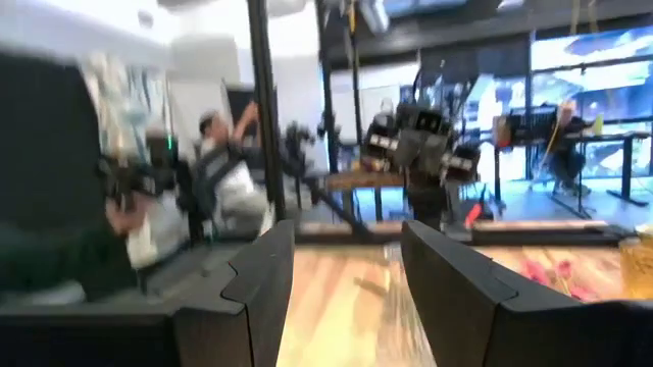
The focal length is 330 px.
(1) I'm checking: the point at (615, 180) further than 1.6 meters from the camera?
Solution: Yes
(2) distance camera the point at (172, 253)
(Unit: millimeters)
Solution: 2854 millimeters or so.
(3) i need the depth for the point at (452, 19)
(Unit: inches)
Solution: It's about 161.5 inches away.
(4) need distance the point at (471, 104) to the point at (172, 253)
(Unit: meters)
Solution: I get 3.762 meters.
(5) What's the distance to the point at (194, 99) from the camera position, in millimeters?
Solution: 3327 millimeters from the camera.
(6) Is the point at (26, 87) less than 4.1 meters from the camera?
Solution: Yes
